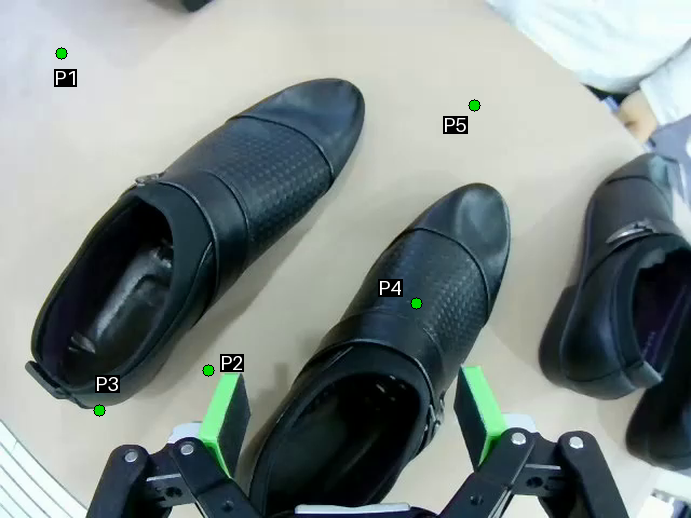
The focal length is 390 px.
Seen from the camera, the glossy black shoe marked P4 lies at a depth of 20.3 centimetres.
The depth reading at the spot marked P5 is 30.7 centimetres.
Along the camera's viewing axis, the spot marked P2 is 24.4 centimetres out.
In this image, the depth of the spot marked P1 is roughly 25.8 centimetres.
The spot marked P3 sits 22.6 centimetres from the camera.
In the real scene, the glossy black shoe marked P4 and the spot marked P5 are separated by 20.3 centimetres, point to point.
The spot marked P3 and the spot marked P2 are 9.1 centimetres apart.
